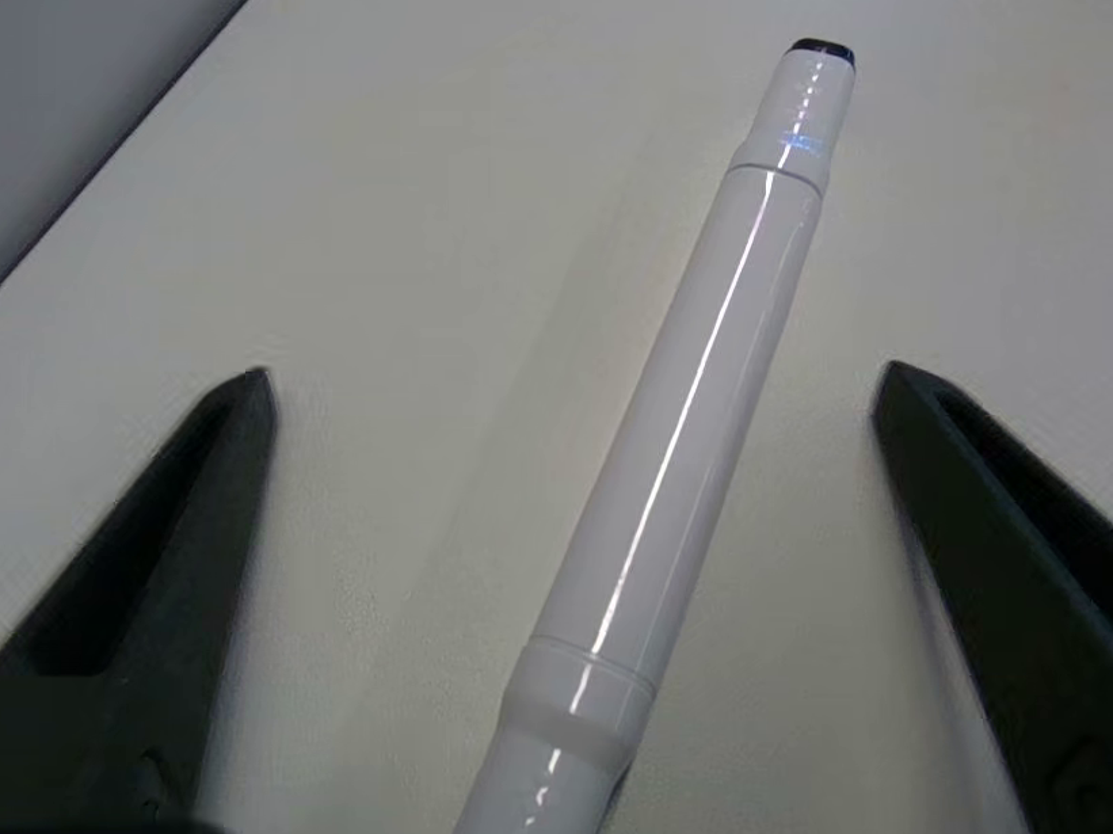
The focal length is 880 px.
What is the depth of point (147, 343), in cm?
14.6
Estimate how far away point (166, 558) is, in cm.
9.0
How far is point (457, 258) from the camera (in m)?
0.153
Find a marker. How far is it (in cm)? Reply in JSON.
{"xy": [587, 674], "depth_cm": 11.3}
